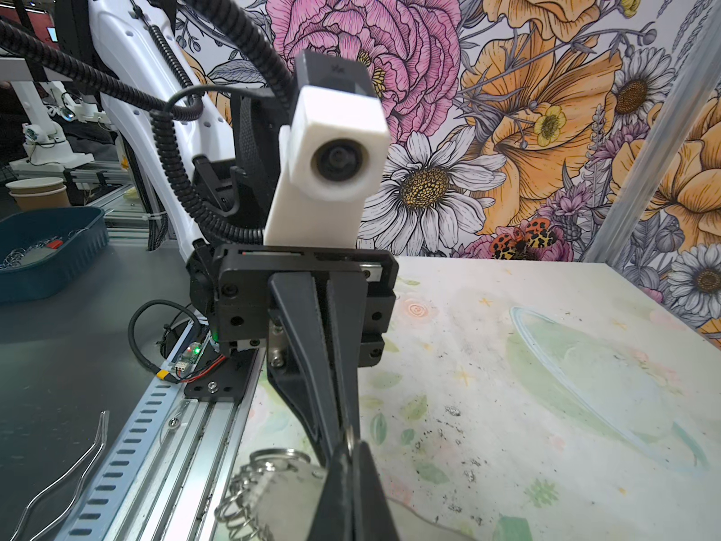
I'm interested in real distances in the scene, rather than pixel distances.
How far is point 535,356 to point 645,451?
0.145 m
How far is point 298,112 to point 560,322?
0.569 m
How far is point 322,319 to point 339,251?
0.044 m
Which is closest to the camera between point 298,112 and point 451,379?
Point 298,112
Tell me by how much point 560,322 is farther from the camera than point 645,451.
0.182 m
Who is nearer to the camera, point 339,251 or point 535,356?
Point 339,251
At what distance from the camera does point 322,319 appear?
0.151 m
